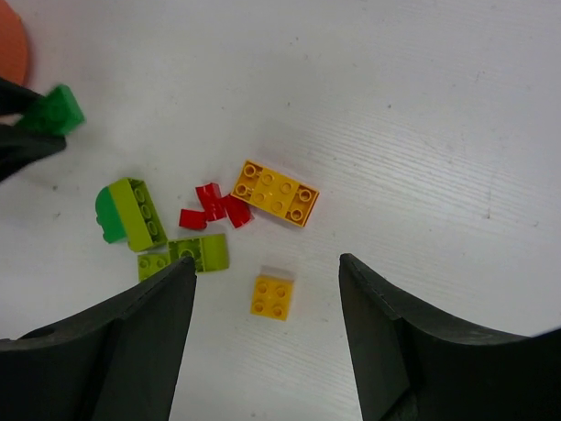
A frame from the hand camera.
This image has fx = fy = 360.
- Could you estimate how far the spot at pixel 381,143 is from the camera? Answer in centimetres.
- 31.2 cm
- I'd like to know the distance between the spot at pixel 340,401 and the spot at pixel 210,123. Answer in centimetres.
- 27.3 cm
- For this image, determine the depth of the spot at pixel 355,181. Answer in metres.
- 0.314 m
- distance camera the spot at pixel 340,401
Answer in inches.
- 12.3 in
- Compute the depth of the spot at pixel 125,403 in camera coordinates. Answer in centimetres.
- 8.1 cm
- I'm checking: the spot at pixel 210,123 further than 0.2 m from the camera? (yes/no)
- yes
